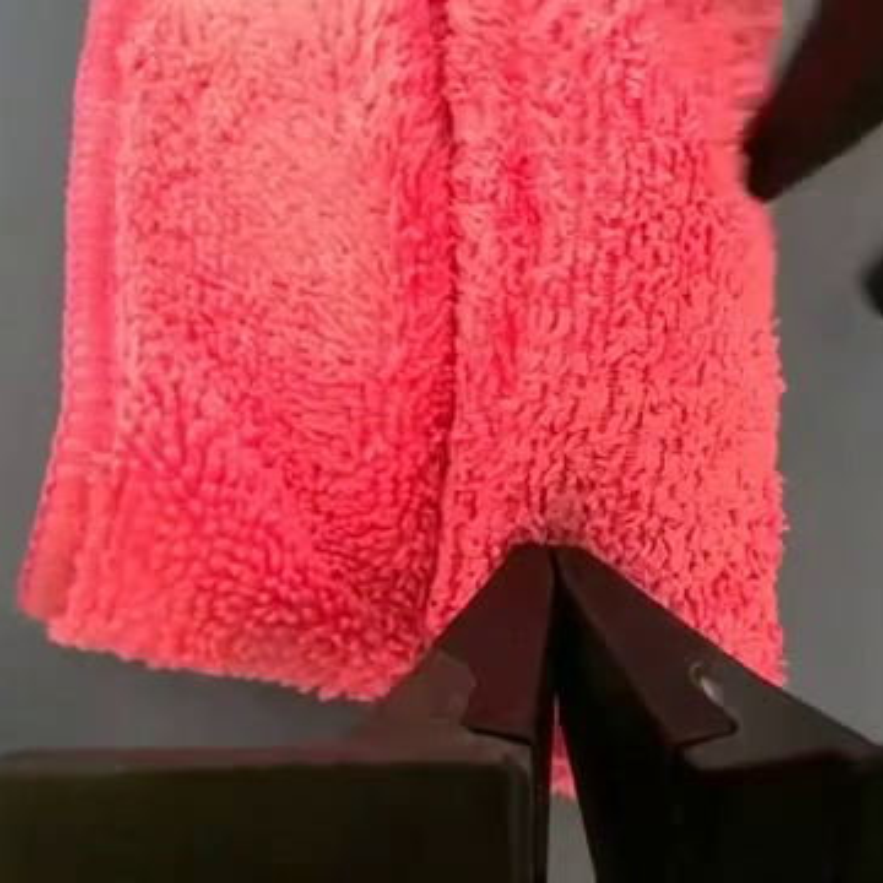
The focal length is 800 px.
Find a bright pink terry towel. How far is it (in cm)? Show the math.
Location: (423, 354)
Edge pixels: (64, 348), (776, 348)
Size in the image = 776 - 64 = 712 px
Real size ~ 9.6 cm
Depth = focal length * real size / size in the image = 800 * 9.6 / 712 = 10.8 cm
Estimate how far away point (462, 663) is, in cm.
7.2
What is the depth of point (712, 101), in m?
0.116
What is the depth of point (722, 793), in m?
0.050
